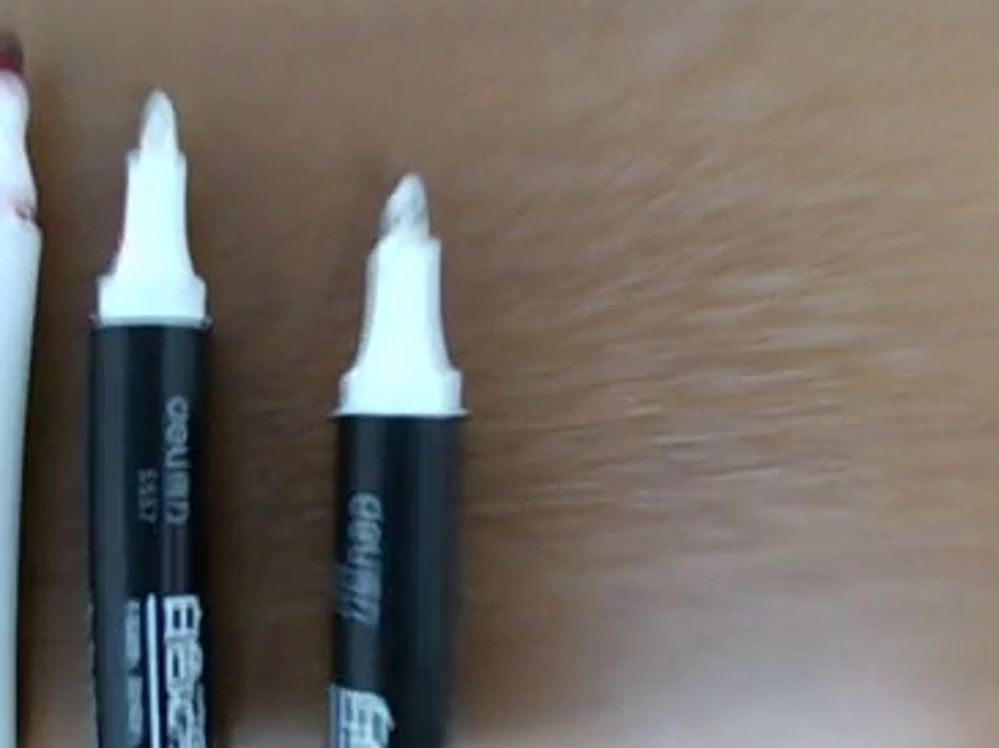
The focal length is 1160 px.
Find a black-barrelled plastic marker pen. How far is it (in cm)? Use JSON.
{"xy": [398, 434], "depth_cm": 12.9}
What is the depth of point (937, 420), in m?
0.14
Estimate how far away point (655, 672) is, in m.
0.14
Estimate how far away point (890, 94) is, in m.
0.14
